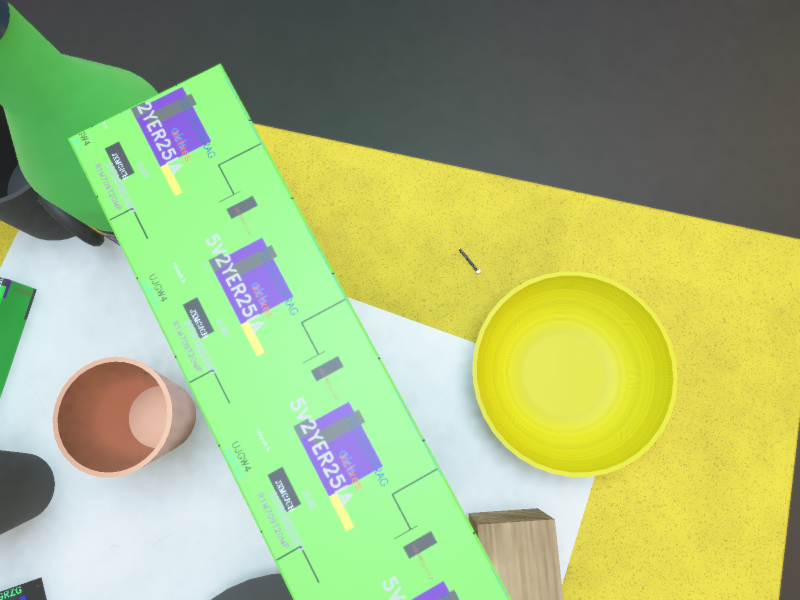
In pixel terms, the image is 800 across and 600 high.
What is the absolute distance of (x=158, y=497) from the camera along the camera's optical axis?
0.476 meters

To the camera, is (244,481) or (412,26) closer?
(244,481)

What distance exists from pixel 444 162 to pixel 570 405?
1090 millimetres

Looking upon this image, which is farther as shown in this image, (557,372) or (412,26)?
(412,26)

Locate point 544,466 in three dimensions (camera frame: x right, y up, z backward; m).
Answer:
(0.096, -0.111, -0.444)

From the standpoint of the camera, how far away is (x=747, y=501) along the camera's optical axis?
18.77 inches

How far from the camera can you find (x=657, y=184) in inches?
58.86

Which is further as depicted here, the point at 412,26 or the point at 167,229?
the point at 412,26

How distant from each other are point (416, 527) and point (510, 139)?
55.47 inches

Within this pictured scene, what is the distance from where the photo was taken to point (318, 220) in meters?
0.512

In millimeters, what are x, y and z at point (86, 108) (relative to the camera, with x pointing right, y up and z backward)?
(-132, 81, -281)

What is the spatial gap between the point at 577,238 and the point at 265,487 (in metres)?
0.375

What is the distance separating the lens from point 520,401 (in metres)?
0.484

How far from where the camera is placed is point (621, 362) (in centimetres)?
48.6

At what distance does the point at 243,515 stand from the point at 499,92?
1.279 metres

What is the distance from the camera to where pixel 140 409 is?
1.583ft

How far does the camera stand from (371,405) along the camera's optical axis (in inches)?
7.89
